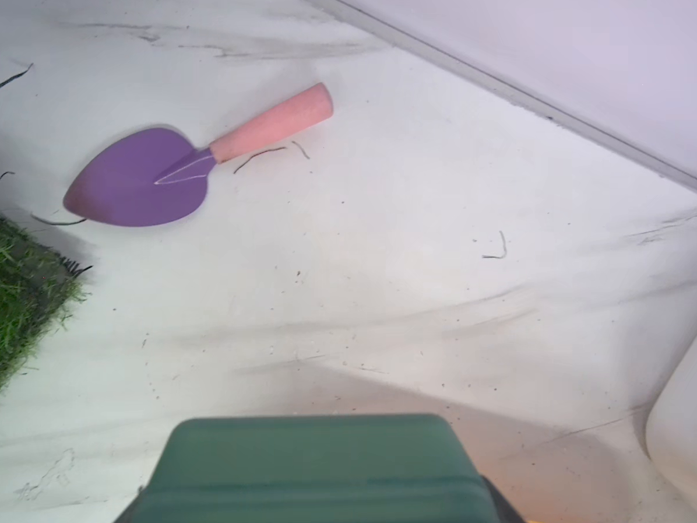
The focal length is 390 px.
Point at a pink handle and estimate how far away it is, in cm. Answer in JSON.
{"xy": [308, 106], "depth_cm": 30.5}
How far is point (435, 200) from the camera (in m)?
0.353
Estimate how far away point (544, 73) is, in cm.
37.9
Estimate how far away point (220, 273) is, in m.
0.315
